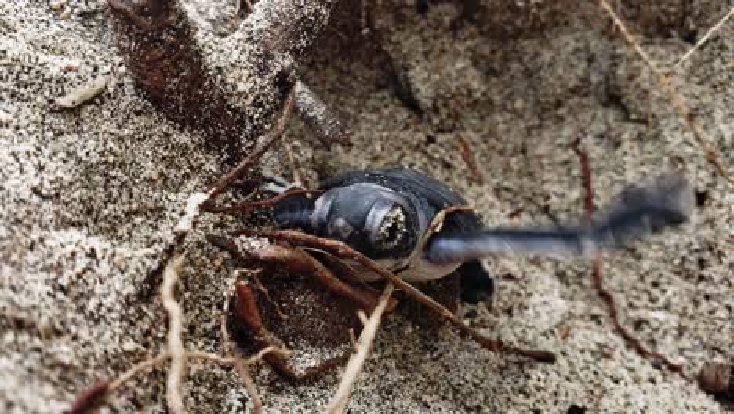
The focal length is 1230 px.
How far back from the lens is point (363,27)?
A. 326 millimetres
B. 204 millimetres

B.

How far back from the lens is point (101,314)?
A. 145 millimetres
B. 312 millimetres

A.

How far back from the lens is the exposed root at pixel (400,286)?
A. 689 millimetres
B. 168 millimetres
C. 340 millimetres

B.

